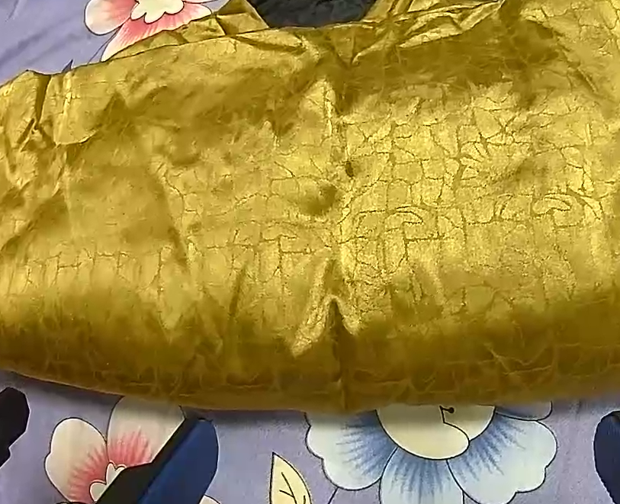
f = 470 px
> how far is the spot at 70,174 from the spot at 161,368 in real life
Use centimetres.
14.2
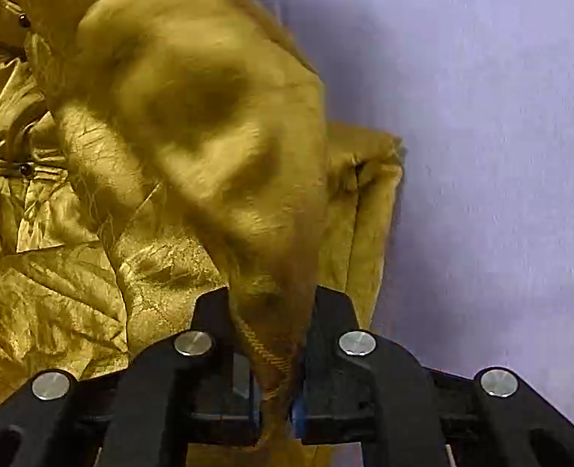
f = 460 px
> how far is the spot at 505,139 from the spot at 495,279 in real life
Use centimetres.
7.1
